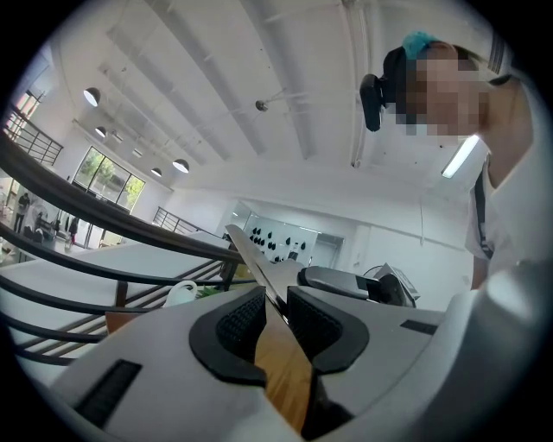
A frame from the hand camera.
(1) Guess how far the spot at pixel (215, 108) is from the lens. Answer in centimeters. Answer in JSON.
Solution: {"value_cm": 252}
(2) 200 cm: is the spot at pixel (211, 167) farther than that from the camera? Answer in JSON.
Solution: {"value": true}
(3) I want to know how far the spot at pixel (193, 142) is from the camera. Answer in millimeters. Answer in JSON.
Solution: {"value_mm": 3694}
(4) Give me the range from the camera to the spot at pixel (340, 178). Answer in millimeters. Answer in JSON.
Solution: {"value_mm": 2758}
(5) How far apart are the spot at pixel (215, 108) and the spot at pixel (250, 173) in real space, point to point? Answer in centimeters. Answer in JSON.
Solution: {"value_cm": 205}
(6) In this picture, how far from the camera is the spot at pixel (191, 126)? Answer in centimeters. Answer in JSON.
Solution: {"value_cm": 302}
